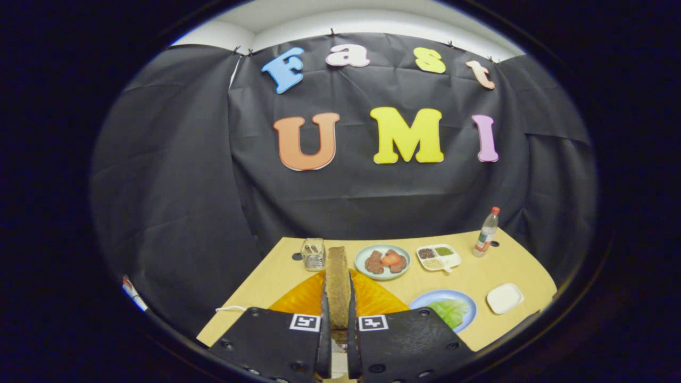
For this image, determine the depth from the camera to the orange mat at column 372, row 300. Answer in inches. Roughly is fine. 3 in
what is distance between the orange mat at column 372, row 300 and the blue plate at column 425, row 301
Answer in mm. 417 mm
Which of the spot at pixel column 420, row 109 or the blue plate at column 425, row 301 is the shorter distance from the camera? The blue plate at column 425, row 301
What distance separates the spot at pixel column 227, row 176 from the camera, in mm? 730 mm
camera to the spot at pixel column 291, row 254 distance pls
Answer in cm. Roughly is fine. 66 cm
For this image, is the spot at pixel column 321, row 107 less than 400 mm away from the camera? No
